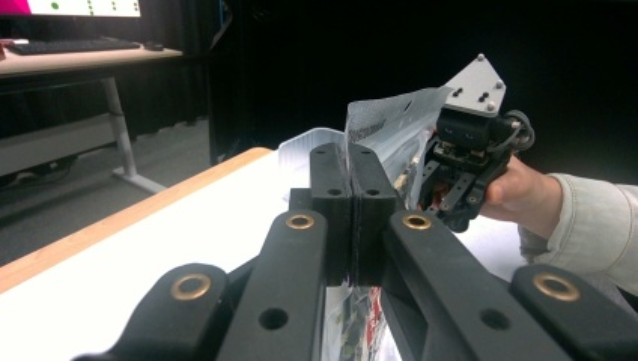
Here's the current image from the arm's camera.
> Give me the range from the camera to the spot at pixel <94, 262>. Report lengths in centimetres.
Approximately 40.1cm.
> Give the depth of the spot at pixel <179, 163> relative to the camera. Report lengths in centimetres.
Approximately 204.5cm.
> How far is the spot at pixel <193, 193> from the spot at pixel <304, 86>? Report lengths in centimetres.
Approximately 81.9cm.
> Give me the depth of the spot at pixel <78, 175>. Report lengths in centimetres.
Approximately 183.7cm.
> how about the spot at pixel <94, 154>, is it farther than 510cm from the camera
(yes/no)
No.
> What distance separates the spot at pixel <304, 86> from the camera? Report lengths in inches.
Approximately 50.2in.
